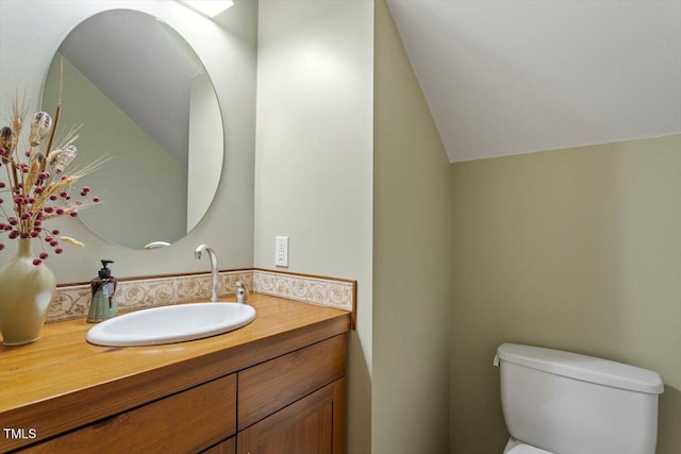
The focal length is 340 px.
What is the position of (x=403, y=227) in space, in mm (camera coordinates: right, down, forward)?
(243, 0, 1314)

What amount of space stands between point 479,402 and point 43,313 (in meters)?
1.69

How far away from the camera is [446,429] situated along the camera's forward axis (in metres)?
1.67

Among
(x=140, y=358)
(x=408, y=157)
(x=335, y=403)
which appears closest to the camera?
(x=140, y=358)

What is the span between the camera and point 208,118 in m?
1.42

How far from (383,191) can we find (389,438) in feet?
2.89

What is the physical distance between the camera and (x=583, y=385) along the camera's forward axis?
1225mm

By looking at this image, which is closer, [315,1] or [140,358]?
[140,358]

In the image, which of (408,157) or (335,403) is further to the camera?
(408,157)

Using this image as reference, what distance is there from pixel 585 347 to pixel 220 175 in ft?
5.40

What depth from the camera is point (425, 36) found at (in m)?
1.30

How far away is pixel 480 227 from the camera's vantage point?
1.63 meters

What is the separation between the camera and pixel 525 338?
150cm

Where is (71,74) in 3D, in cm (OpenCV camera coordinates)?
(-84, -48, 107)

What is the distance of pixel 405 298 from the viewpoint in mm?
1323

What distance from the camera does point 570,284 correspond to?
1413 millimetres

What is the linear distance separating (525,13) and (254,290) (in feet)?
4.79

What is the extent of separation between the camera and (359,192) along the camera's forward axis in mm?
1185

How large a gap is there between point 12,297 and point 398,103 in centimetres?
127

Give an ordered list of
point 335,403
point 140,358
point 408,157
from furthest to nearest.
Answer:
1. point 408,157
2. point 335,403
3. point 140,358

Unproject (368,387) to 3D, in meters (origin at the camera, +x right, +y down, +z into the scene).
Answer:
(0.09, 0.54, 1.15)

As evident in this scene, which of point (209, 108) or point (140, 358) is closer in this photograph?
point (140, 358)

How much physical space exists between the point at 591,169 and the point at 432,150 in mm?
628
